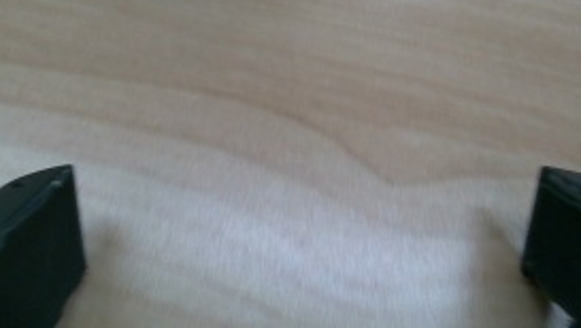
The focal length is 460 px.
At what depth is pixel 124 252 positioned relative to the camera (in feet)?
0.323

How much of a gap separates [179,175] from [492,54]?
87 mm

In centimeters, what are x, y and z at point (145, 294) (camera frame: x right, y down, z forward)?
(-3.0, 2.7, 9.5)

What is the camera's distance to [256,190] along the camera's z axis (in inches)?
4.17

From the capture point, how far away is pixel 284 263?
10.0 cm

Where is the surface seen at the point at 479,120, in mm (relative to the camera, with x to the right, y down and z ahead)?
(46, -11, 117)

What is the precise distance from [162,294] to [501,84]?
0.097 metres

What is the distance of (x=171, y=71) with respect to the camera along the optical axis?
0.384 feet

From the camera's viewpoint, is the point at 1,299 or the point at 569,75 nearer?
the point at 1,299

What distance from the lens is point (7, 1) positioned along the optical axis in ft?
0.405

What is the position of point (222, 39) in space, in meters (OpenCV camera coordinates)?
(-0.018, -0.033, 0.122)

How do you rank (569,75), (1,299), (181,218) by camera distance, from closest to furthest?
(1,299)
(181,218)
(569,75)

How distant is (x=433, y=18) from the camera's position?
129 millimetres

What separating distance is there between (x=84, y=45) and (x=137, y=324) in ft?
0.240

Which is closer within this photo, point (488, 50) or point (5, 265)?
point (5, 265)

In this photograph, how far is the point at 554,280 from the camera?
0.081 metres

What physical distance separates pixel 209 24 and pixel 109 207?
0.183 feet

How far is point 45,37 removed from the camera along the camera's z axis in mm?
119

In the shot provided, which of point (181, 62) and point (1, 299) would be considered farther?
point (181, 62)

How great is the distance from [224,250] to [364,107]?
0.161ft

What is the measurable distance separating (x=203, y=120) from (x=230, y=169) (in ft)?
0.049

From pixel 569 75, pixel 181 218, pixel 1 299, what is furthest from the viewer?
pixel 569 75

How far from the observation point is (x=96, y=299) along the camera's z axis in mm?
94
